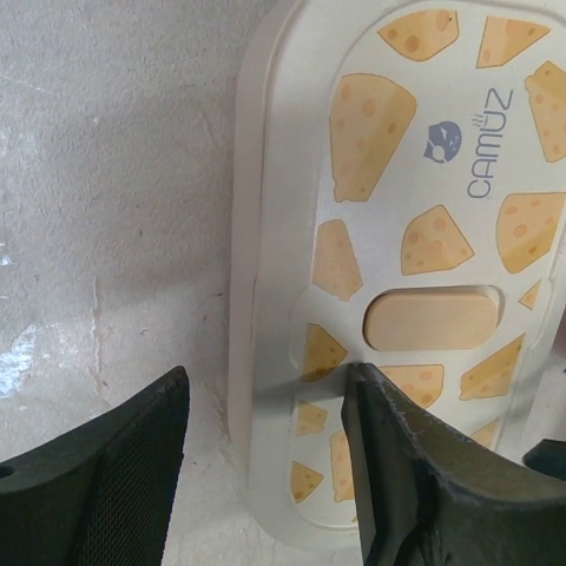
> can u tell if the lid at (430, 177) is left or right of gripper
Right
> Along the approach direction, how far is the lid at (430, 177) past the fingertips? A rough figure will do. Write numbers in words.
Twenty-seven millimetres
